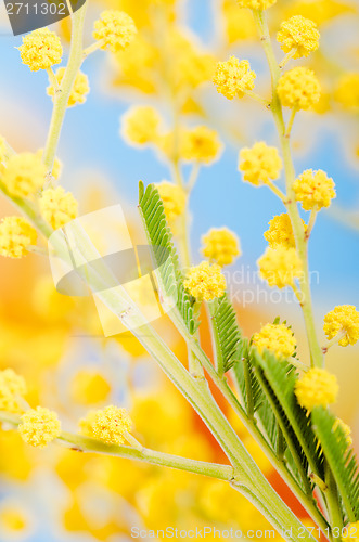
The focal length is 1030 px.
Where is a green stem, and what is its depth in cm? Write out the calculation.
Position in the image: (290, 196)
Endpoints: (264, 14), (319, 365)
Size in pixels = sqrt((319 - 264)^2 + (365 - 14)^2) = 355 px
True size: about 5.4 cm
Depth = focal length * true size / size in pixels = 1030 * 5.4 / 355 = 15.7 cm
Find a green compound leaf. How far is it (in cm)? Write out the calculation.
Position in the image: (165, 257)
Endpoints: (141, 181), (191, 334)
Size in pixels = sqrt((191 - 141)^2 + (334 - 181)^2) = 161 px
True size: about 2.5 cm
Depth = focal length * true size / size in pixels = 1030 * 2.5 / 161 = 16.0 cm
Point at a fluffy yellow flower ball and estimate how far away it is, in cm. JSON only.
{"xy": [107, 425], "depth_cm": 15.9}
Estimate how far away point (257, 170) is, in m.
0.152
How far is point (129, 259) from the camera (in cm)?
18.7
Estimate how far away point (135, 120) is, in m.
0.221
